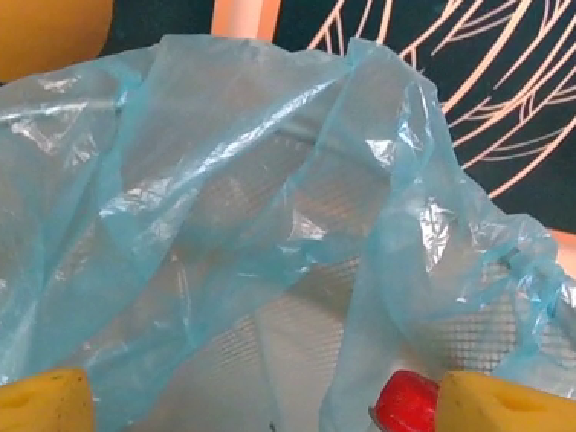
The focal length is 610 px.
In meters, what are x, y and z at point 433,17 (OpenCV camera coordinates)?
(0.091, -0.124, 0.376)

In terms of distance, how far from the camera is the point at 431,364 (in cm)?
20.8

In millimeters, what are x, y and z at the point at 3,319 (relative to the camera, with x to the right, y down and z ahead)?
(-98, 36, 205)

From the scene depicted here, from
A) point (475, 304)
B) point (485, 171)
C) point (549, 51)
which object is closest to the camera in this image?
point (475, 304)

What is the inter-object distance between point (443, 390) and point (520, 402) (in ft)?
0.04

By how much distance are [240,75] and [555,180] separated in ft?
1.07

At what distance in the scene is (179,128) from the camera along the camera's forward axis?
209 mm

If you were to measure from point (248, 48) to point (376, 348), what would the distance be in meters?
0.12

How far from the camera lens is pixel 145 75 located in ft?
0.71

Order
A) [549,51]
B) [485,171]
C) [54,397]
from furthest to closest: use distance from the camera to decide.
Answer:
[485,171] > [549,51] > [54,397]

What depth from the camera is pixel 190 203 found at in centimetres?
20.6

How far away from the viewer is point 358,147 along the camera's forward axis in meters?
0.20

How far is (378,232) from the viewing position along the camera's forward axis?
0.684 ft

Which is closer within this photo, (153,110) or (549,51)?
(153,110)

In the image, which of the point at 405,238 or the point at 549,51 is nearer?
the point at 405,238

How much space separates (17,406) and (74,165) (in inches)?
5.56

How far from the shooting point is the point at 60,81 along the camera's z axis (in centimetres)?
21.1

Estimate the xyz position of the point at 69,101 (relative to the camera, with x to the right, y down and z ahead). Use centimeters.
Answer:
(-7.8, -4.1, 21.0)

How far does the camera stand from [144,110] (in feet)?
0.69

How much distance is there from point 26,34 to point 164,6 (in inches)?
4.24

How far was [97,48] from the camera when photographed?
0.42 meters

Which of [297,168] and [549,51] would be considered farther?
[549,51]

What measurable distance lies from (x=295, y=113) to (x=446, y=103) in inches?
9.75
